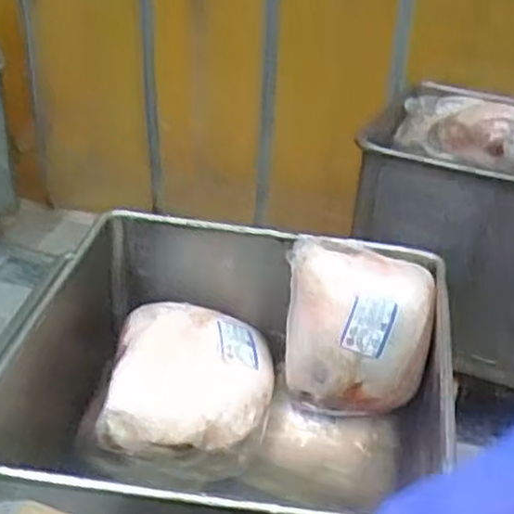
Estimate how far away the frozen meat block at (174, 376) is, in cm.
132.0
